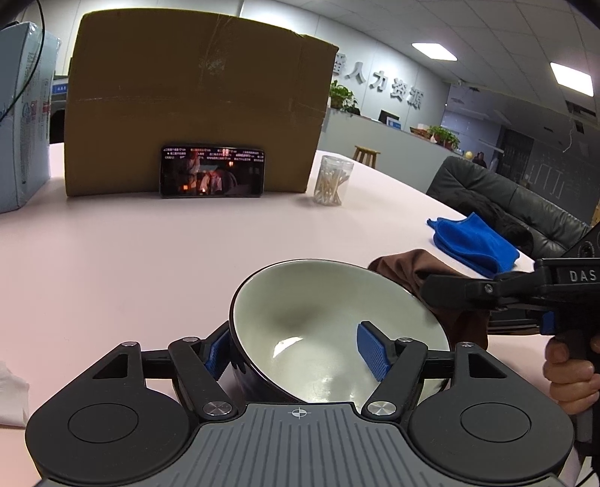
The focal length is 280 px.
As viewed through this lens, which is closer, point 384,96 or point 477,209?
point 477,209

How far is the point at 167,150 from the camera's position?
324 mm

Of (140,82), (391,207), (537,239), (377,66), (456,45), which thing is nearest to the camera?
(140,82)

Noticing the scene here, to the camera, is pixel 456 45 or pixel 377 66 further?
pixel 377 66

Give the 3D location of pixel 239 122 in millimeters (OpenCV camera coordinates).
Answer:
(-89, -195, 359)

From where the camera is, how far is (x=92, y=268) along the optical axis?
0.191 meters

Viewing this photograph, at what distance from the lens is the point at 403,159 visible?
3076 millimetres

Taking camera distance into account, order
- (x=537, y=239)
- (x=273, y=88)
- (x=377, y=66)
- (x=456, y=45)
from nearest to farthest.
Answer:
(x=273, y=88), (x=537, y=239), (x=456, y=45), (x=377, y=66)

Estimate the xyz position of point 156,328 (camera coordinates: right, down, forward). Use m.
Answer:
(-0.096, 0.046, 0.161)

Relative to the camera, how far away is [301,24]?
9.480ft

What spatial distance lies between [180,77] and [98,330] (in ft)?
1.053

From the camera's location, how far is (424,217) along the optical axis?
536 millimetres

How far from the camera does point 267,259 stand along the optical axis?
0.871ft

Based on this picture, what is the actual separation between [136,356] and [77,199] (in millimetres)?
351

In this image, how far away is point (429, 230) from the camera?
45.8 cm

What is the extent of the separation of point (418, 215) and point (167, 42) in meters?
0.537

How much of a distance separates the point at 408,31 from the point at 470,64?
3.661 ft

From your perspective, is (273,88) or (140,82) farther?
(273,88)

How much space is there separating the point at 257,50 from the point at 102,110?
228 mm

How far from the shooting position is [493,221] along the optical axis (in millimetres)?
1277

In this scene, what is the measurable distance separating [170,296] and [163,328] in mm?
33

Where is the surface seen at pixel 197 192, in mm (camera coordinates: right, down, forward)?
(-144, -92, 359)

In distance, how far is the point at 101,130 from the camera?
10.65 inches
